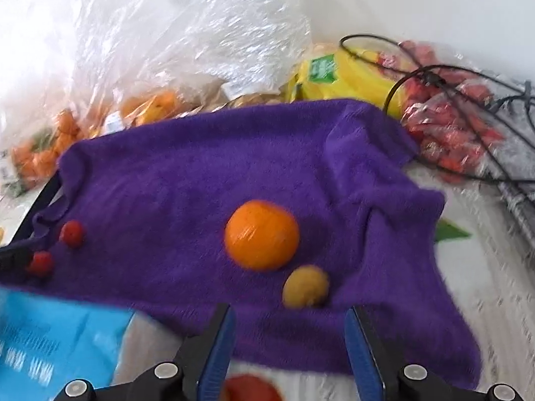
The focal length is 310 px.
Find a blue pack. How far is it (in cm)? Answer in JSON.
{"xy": [32, 345], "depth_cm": 11.5}
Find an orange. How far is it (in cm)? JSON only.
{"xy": [261, 235], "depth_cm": 17.4}
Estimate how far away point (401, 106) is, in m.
0.245
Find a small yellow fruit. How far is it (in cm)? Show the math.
Location: (305, 285)
Edge pixels: (283, 287), (328, 287)
Apparent span = 328 − 283 = 45 px
Physical span ≈ 2.5 cm
Distance = focal length × physical span ÷ apparent span = 310 × 2.5 ÷ 45 = 17.2 cm
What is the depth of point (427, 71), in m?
0.241
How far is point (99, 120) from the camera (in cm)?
32.2
